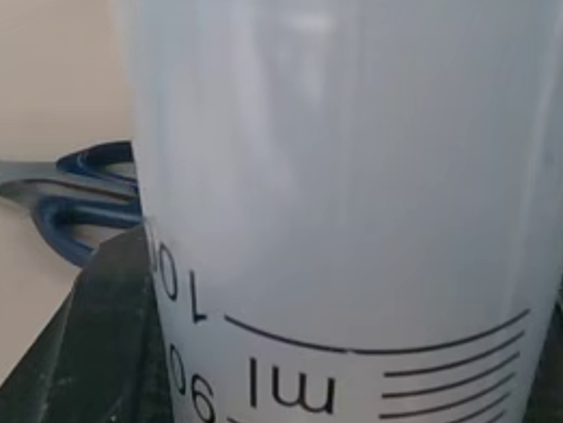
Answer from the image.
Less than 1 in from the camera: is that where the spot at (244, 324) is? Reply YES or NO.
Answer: NO
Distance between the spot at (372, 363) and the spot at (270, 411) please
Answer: 0.4 in
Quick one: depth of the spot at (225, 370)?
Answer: 2.6 in
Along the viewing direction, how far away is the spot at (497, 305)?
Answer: 2.4 in
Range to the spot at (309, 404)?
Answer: 2.5 in
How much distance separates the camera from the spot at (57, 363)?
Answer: 2.6 in
